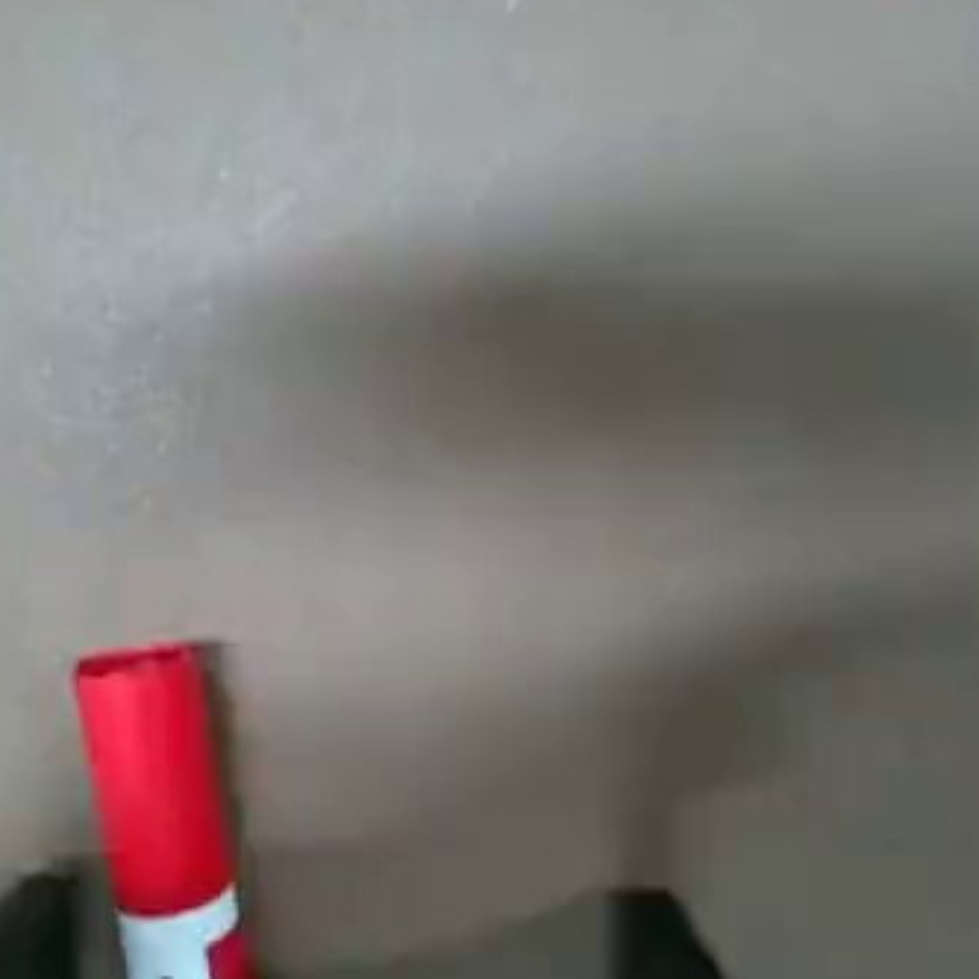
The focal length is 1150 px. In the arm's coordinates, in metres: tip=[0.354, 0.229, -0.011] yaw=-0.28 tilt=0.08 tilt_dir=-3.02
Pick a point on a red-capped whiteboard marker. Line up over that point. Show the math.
Red-capped whiteboard marker: at (136, 698)
Spot straight below the gripper: (353, 915)
Gap right in the picture ≈ -0.021 m
Gap up in the picture ≈ 0.038 m
Picture right, in the arm's axes = (cos(yaw), sin(yaw)) = (cos(-0.28), sin(-0.28)) = (0.961, -0.276)
Picture up, in the arm's axes = (-sin(yaw), cos(yaw)) = (0.276, 0.961)
Move = gap right × picture right + gap up × picture up = -0.021 × (0.961, -0.276) + 0.038 × (0.276, 0.961) = (-0.010, 0.042) m
Target = tip + move = (0.354, 0.229) + (-0.010, 0.042) = (0.344, 0.271) m
Distance to move = √((-0.010)² + 0.042²) = 0.043 m
Lined up before the move (within 0.02 m)? 0.043 ≥ 0.02, so no
